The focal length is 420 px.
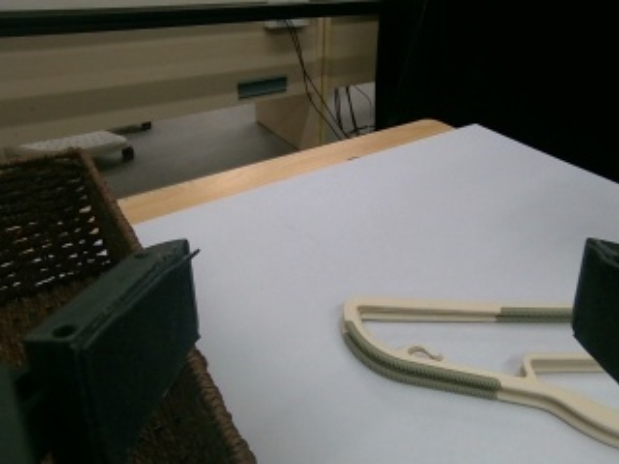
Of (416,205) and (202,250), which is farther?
(416,205)

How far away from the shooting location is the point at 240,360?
0.322m

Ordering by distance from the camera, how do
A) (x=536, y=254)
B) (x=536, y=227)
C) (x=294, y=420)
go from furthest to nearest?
(x=536, y=227), (x=536, y=254), (x=294, y=420)

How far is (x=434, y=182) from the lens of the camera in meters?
0.551

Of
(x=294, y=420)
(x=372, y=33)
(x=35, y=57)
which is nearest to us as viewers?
(x=294, y=420)

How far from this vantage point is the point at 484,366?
315 mm

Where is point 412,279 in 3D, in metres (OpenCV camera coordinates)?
(0.100, 0.045, 0.396)

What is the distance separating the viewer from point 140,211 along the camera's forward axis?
51.7cm

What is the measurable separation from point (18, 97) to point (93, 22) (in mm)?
466

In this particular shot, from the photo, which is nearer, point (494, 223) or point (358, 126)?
point (494, 223)

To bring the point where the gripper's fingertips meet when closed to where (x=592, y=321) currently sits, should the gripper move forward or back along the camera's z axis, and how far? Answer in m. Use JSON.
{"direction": "back", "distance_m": 0.029}

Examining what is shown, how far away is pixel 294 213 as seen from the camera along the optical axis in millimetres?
487

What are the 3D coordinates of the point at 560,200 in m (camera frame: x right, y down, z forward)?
(0.323, -0.041, 0.517)

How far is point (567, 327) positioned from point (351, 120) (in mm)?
1821

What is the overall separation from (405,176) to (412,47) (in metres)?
1.077

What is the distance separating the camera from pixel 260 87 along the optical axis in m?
1.626

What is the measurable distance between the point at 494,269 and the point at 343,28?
152.1cm

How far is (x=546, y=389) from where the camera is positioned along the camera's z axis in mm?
289

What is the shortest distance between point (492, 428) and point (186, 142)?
6.644ft

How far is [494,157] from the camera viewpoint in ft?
2.019

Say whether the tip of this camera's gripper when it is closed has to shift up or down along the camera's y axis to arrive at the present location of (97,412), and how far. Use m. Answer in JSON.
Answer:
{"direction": "down", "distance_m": 0.019}

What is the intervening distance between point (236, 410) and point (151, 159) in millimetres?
1816

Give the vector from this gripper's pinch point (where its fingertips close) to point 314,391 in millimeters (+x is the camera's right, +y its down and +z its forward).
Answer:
(-14, 106, 187)

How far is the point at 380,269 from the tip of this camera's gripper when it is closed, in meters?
0.301

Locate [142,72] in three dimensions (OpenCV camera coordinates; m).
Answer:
(-0.535, -0.514, 1.388)

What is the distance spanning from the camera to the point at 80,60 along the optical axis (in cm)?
129.0
